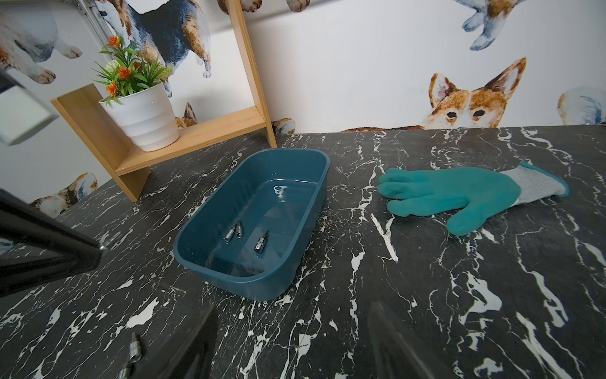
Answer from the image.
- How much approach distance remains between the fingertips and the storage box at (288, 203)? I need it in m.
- 0.270 m
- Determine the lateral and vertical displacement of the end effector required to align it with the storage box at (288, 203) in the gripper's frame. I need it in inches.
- Left 0.5 in; down 3.9 in
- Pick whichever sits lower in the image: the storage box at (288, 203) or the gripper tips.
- The gripper tips
